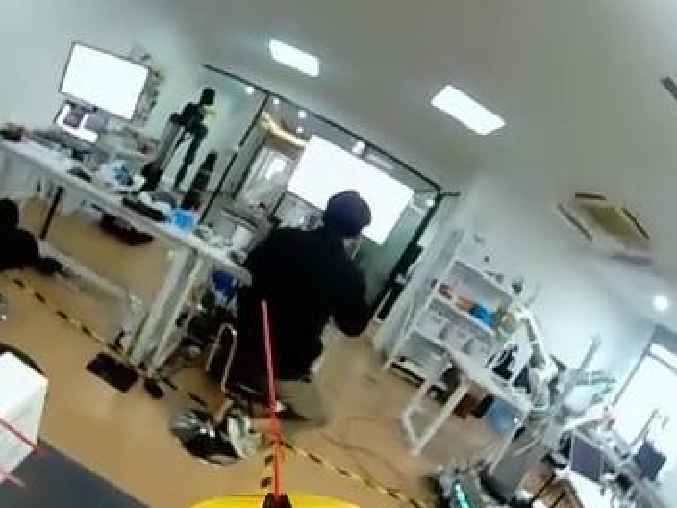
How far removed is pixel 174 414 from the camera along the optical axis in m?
1.661

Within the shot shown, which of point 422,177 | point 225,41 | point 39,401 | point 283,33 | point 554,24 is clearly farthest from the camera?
point 422,177

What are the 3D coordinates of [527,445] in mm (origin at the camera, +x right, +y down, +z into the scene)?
(1224, 1114, 2123)

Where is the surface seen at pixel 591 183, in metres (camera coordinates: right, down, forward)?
(2.173, -0.674, 2.959)

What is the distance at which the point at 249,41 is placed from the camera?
173.48 inches

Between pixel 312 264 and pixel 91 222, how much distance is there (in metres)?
2.979

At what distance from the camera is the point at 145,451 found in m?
1.335

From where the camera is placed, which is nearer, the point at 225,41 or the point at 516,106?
the point at 516,106

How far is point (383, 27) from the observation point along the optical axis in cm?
278.6

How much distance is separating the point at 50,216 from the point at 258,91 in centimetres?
393.6

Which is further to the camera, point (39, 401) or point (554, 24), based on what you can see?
point (554, 24)

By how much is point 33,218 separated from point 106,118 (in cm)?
129.6

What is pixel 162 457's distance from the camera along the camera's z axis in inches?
53.68

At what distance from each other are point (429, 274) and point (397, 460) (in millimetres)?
2527

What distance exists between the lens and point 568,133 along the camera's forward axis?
257.2 centimetres

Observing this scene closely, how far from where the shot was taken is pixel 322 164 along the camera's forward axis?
211.9cm

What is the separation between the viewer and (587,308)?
14.794ft

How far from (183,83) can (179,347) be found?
438.4 cm

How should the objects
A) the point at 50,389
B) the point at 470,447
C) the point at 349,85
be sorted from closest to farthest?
the point at 50,389
the point at 470,447
the point at 349,85

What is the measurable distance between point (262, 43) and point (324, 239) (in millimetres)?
3713

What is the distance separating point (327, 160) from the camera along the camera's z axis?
6.939 ft

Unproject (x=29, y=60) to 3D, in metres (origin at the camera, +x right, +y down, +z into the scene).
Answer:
(-2.261, -1.647, 2.214)

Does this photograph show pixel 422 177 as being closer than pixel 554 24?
No
